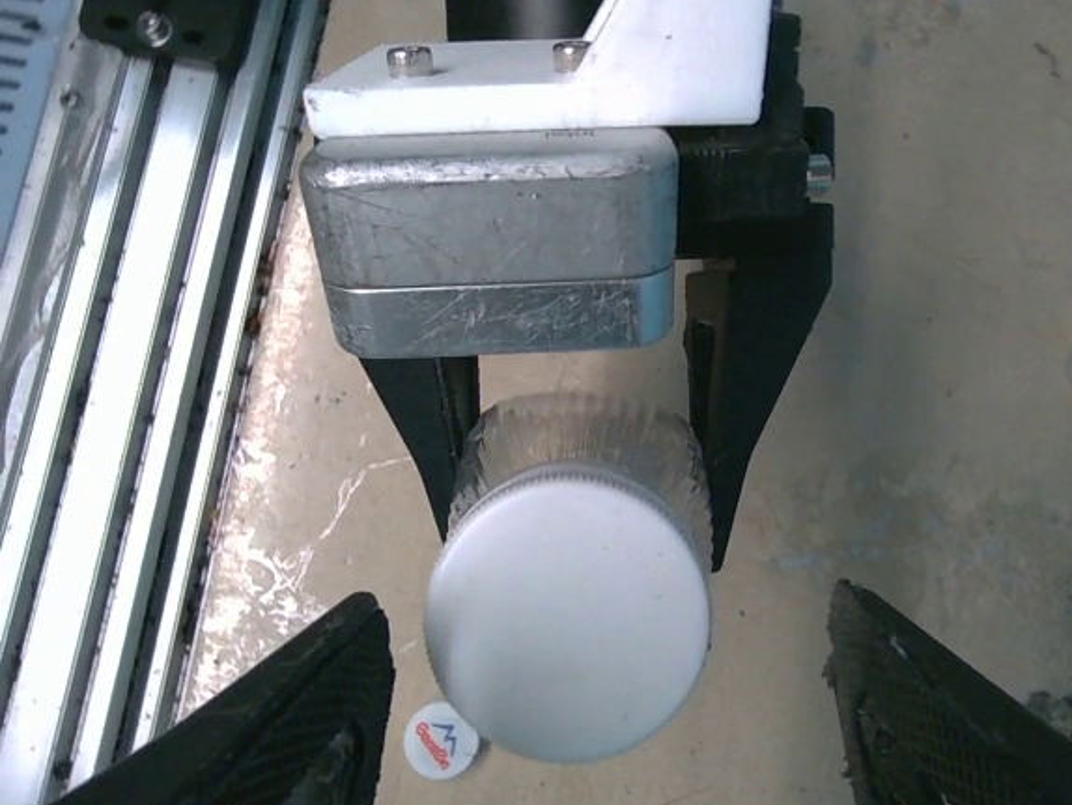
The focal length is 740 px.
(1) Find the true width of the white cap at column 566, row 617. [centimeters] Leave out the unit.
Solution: 3.7
